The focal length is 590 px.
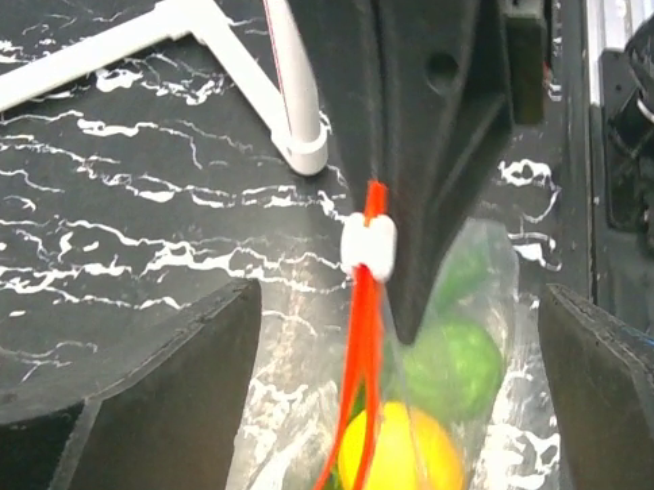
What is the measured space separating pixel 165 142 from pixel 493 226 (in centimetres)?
29.1

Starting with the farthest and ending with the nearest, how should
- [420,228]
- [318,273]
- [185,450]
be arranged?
[318,273]
[420,228]
[185,450]

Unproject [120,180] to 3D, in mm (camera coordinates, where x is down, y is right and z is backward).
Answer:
(-55, -169, -510)

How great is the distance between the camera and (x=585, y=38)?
21.99 inches

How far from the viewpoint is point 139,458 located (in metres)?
0.09

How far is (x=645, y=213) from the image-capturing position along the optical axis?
0.47 metres

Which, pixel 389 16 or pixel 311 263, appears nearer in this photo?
pixel 389 16

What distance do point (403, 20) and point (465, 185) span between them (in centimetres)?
6.3

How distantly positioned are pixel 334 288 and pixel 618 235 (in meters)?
0.25

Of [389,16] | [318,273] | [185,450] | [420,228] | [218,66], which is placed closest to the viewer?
[185,450]

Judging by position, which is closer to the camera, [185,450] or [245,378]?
[185,450]

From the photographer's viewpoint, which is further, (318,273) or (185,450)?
(318,273)

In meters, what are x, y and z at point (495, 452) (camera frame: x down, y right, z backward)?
(0.150, 0.121, -0.412)

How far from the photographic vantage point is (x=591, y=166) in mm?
501

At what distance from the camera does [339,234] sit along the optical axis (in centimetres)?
48.4

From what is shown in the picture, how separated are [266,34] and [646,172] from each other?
0.38m

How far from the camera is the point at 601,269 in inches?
18.26

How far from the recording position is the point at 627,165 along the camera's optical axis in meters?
0.48

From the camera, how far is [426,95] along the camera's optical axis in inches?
5.41

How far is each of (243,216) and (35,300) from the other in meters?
0.17

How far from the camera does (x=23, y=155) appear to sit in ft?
1.71

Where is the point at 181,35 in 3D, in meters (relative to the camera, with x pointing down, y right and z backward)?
(-0.196, -0.133, -0.559)

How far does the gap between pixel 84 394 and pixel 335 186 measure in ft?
1.40
